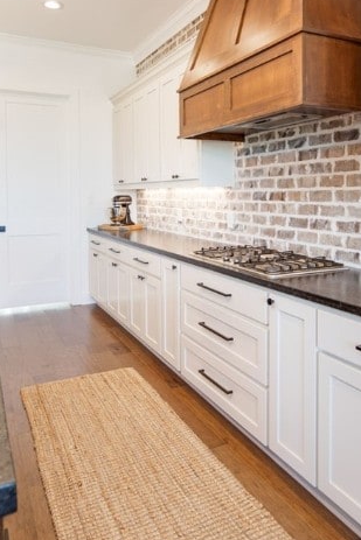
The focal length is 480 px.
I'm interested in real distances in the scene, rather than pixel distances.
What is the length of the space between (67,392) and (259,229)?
5.64 feet

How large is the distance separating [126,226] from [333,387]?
12.6ft

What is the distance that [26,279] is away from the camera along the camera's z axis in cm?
551

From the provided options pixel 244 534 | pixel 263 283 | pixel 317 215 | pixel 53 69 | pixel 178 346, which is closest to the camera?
pixel 244 534

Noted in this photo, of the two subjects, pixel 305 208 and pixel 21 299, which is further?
pixel 21 299

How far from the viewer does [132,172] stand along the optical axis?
16.7 ft

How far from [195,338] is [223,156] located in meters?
1.45

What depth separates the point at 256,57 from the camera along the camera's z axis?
2516 millimetres

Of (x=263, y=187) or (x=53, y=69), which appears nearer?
(x=263, y=187)

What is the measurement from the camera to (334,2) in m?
2.27

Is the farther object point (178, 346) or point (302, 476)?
point (178, 346)

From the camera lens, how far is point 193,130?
3.24 meters

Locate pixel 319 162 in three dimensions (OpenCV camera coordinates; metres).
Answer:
(0.78, -0.60, 2.72)

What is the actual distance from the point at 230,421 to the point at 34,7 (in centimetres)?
391

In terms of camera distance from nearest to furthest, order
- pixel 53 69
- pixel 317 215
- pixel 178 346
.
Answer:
pixel 317 215, pixel 178 346, pixel 53 69

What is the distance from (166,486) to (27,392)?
1460mm

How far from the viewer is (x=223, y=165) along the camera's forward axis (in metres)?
3.65

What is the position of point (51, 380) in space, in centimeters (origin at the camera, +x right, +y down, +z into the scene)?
(-92, 80, 344)

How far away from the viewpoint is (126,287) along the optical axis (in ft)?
14.3

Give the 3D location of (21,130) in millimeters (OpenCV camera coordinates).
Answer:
(-1743, -1532, 5392)

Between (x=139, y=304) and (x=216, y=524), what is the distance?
231 centimetres

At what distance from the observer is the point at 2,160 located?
5.29 metres

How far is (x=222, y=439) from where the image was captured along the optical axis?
8.49 ft
